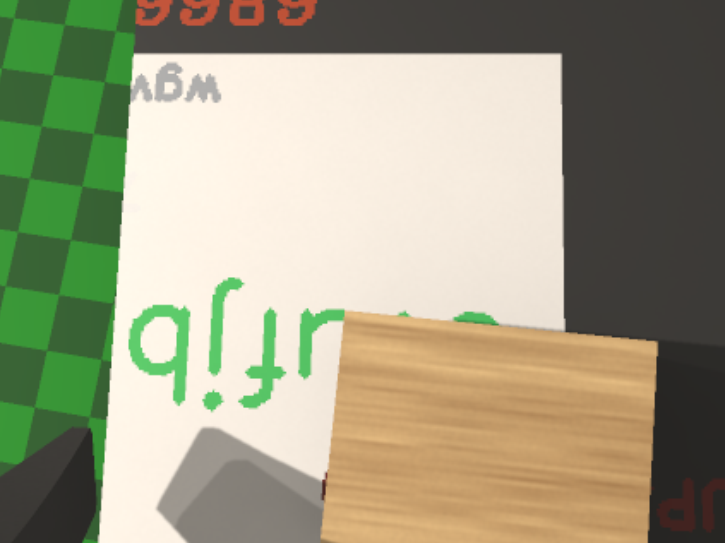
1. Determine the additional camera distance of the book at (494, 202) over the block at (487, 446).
2.1 centimeters
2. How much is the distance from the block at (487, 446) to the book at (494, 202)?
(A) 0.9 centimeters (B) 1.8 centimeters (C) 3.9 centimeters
(C)
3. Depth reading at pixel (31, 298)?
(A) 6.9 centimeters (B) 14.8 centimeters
(B)
